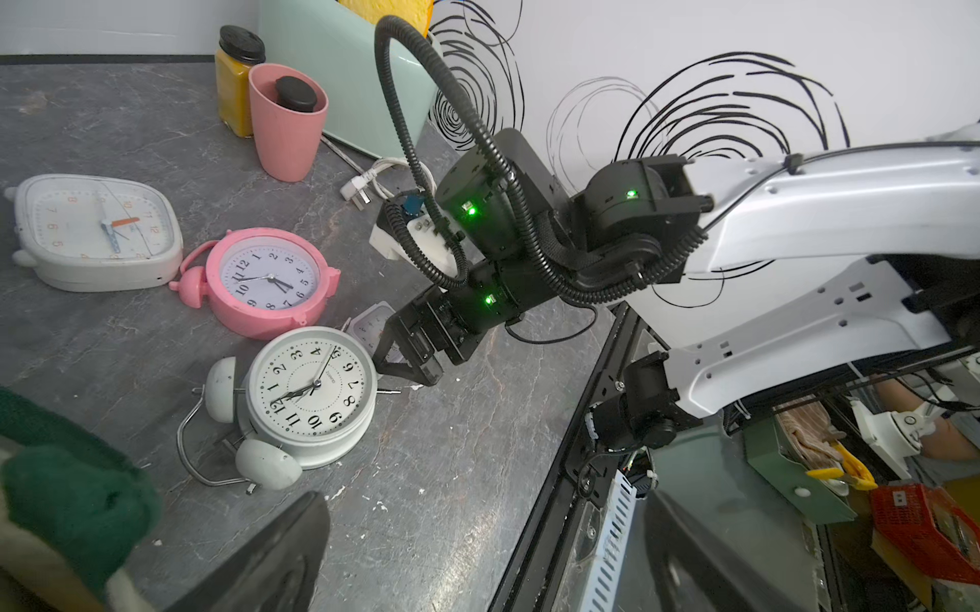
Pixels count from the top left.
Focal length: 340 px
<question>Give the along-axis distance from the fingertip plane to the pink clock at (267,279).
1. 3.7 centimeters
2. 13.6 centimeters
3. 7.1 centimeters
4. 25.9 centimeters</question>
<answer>4. 25.9 centimeters</answer>
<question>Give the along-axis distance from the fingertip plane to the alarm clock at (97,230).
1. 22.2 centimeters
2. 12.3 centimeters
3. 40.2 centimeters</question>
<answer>1. 22.2 centimeters</answer>
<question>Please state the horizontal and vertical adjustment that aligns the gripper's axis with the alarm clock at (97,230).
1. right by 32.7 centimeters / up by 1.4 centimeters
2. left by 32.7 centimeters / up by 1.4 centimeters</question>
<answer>2. left by 32.7 centimeters / up by 1.4 centimeters</answer>
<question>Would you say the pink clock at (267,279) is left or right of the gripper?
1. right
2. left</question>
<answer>2. left</answer>
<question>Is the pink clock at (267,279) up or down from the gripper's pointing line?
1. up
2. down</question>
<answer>2. down</answer>
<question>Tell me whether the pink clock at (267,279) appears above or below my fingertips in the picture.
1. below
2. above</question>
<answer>2. above</answer>
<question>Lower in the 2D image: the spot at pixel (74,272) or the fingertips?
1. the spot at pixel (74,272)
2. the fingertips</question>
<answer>2. the fingertips</answer>
